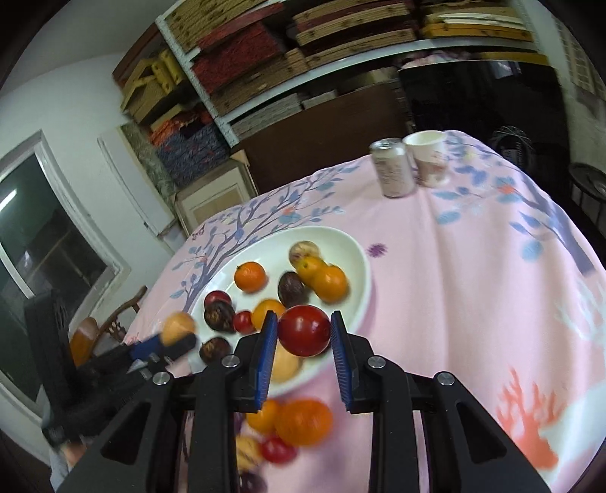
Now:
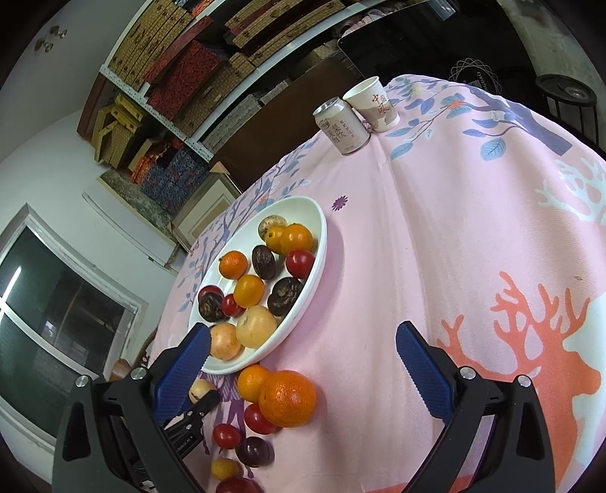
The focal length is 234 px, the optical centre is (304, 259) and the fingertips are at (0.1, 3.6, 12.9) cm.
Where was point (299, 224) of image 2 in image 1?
[337, 267]
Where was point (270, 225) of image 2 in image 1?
[305, 252]
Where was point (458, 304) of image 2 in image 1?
[474, 385]
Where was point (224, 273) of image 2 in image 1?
[239, 283]
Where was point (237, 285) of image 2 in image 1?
[258, 306]
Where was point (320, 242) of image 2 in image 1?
[363, 295]
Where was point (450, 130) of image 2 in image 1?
[498, 215]
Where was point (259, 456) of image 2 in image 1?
[252, 489]
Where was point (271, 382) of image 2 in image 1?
[289, 410]
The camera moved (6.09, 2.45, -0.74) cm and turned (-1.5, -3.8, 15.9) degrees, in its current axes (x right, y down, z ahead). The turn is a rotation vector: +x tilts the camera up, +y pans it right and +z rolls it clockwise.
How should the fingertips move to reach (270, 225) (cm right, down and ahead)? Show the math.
Match in image 1: (305, 252)
Lens distortion: small
Without the rotation = (305, 252) rotated by (1.5, 3.8, -15.9) degrees = (318, 244)
Parallax in x = 318 - 270 = 48 px
Pixels from centre = 318 - 304 = 14 px
Depth = (focal length * move right - pixels from centre * move ahead) / parallax = (234 * 6.09 - 14 * (-0.74)) / 48 = (1425.06 - (-10.36)) / 48 = 1435.42 / 48 = 29.9 cm
Right of the camera = (x - centre x) * depth / focal length = (270 - 304) * 29.9 / 234 = -4.3 cm
Down from the camera = (y - centre y) * depth / focal length = (225 - 259) * 29.9 / 234 = -4.3 cm
From the fingertips = (right, down, depth) - fingertips = (-4.3, -4.3, 29.9) - (0.1, 3.6, 12.9) = (-4.4, -7.9, 17.0) cm
Between the fingers? no
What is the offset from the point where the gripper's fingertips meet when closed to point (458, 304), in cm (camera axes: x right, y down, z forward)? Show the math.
Match in image 1: (474, 385)
Lens distortion: too large to triangulate
Depth: about 12.2 cm
Right of the camera: about 9.7 cm
Down from the camera: about 2.9 cm
From the fingertips = (right, down, depth) - fingertips = (9.7, 2.9, 12.2) - (0.1, 3.6, 12.9) = (9.6, -0.7, -0.7) cm
Between the fingers? no
